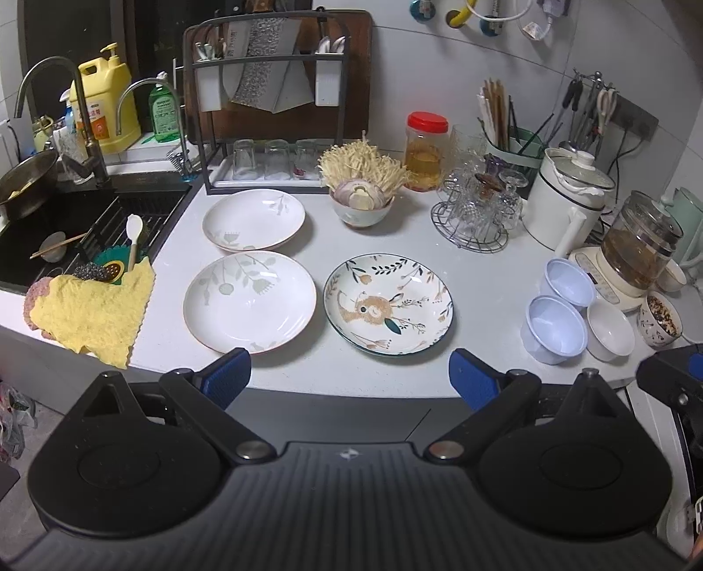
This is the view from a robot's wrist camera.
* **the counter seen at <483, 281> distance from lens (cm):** 54
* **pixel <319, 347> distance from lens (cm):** 43
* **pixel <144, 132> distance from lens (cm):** 80
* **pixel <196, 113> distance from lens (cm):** 53
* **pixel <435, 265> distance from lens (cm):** 56
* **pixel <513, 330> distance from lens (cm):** 47
